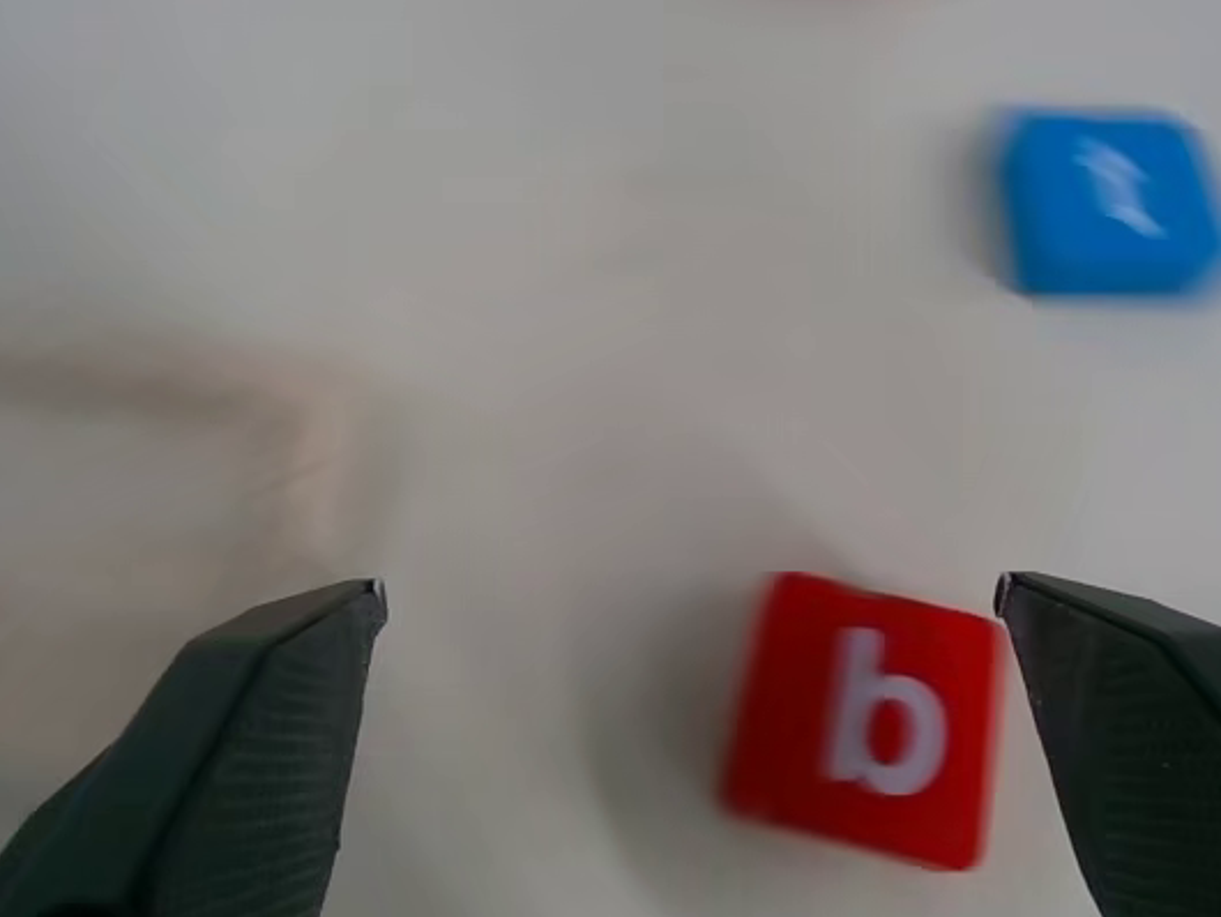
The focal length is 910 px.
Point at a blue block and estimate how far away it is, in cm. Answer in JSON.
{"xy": [1111, 199], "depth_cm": 14.8}
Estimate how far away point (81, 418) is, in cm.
14.0
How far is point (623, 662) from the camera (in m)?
0.12
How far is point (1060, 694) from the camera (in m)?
0.09
